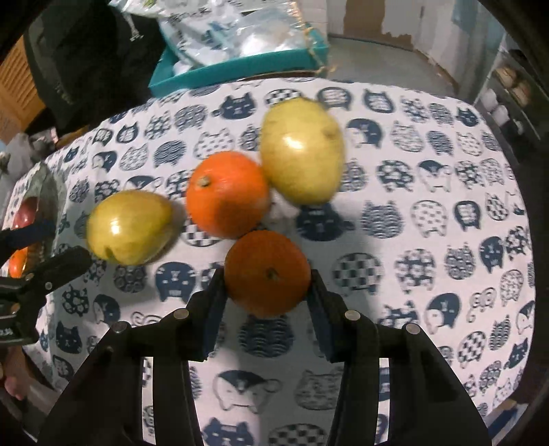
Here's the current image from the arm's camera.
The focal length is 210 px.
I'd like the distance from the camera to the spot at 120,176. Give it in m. 0.201
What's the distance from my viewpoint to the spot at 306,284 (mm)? 97
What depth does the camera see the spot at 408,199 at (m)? 0.160
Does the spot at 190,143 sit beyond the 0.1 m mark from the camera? Yep.
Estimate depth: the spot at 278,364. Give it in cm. 12.7
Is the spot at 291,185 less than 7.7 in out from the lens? Yep.
